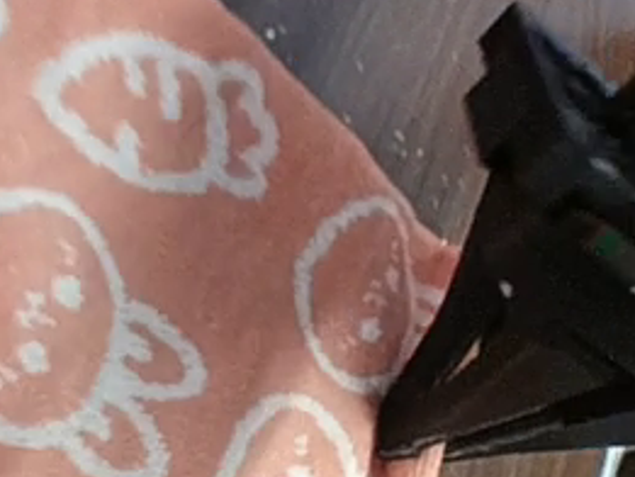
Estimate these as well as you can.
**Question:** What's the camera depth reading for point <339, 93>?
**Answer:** 237 mm

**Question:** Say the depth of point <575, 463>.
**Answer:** 286 mm

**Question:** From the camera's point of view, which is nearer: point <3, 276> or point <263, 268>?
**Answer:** point <3, 276>

